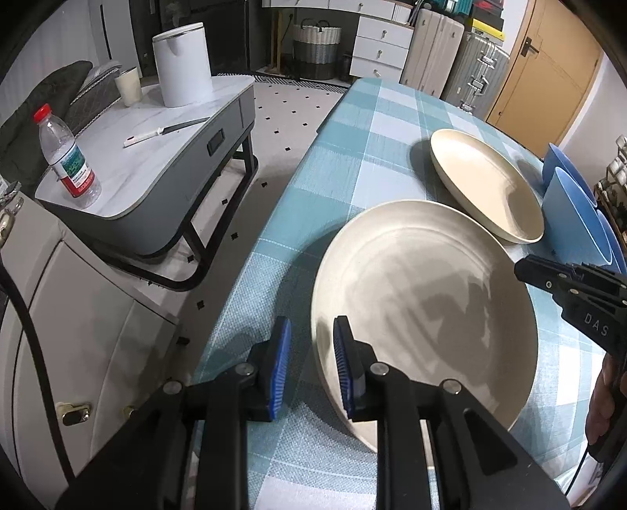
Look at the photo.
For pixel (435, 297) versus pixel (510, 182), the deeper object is pixel (510, 182).
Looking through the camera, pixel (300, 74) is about 53 inches away.
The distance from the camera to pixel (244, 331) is 6 inches.
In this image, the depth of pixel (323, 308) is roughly 5 inches.
